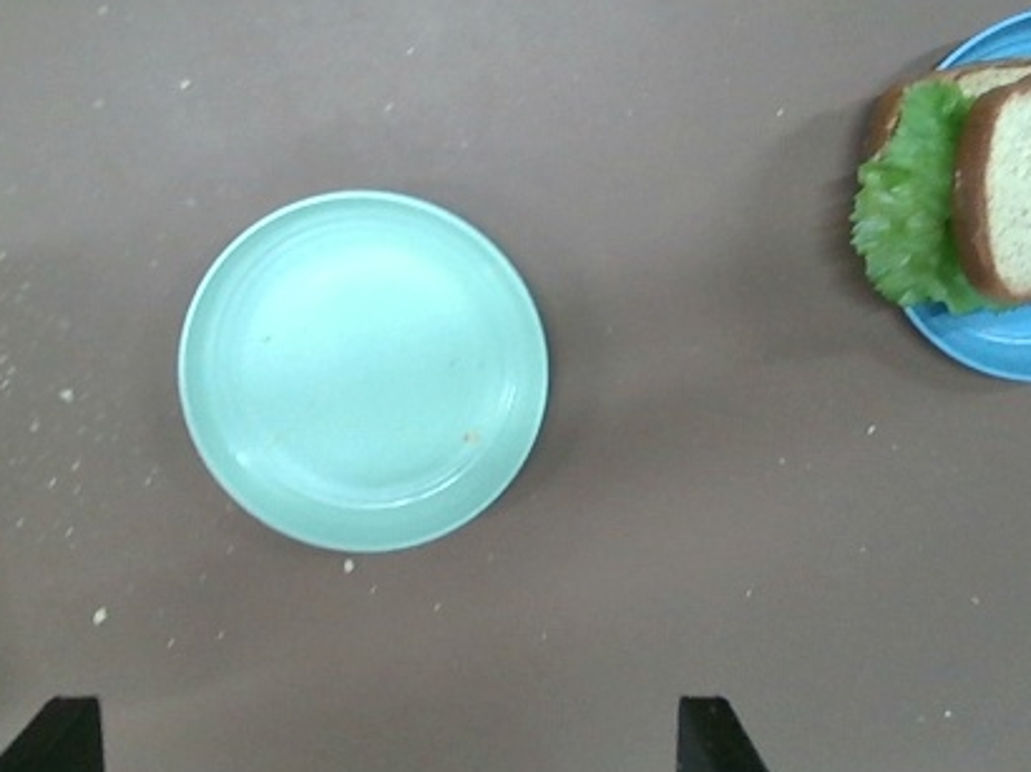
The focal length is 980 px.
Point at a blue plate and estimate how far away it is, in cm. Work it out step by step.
Position in the image: (360, 343)
Opposite edges: (282, 209), (444, 533)
Apparent size = sqrt((444 - 282)^2 + (533 - 209)^2) = 362 px
True size: about 20.0 cm
Depth = focal length * true size / apparent size = 980 * 20.0 / 362 = 54.1 cm
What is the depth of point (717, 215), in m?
0.535
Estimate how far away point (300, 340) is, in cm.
54.0
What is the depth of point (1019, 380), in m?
0.555
